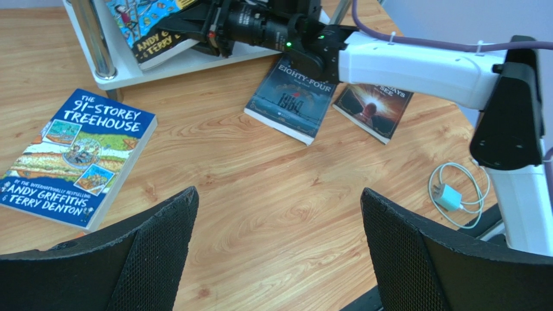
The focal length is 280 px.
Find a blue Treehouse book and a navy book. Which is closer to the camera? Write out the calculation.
Blue Treehouse book: pixel (62, 180), depth ≈ 38.1 cm
Navy book: pixel (288, 104), depth ≈ 56.0 cm
Compare the depths: 38.1 < 56.0
Answer: blue Treehouse book
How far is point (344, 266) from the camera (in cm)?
47.1
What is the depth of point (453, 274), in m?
0.07
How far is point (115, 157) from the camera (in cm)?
41.2
